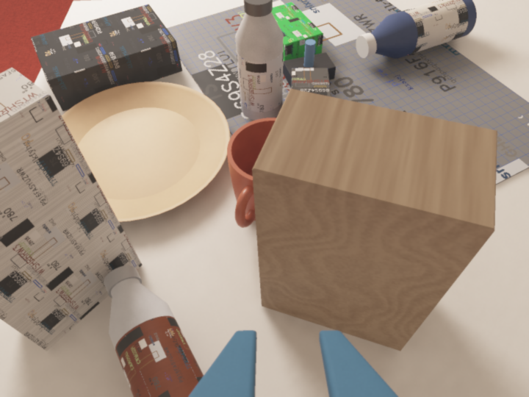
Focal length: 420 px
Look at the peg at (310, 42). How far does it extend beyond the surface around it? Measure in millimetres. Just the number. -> 35
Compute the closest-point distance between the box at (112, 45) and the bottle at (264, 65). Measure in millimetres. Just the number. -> 113
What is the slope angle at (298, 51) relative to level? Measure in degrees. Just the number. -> 90
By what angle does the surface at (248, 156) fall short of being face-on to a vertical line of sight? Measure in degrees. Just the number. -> 87
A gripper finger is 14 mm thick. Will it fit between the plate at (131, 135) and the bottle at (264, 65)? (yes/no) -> yes
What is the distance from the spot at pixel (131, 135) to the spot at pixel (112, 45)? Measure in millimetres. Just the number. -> 138
